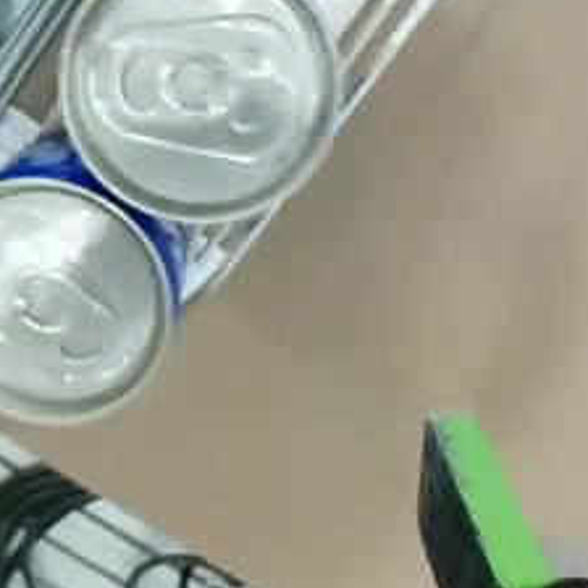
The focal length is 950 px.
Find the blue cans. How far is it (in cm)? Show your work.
Pixel: (198, 82)
Edge pixels: (59, 84), (339, 84)
Apparent size = 339 − 59 = 280 px
Real size ≈ 5.0 cm
Depth = focal length × real size / apparent size = 950 × 5.0 / 280 = 17.0 cm
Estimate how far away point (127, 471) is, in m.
0.346
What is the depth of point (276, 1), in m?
0.163
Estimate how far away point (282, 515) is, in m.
0.350
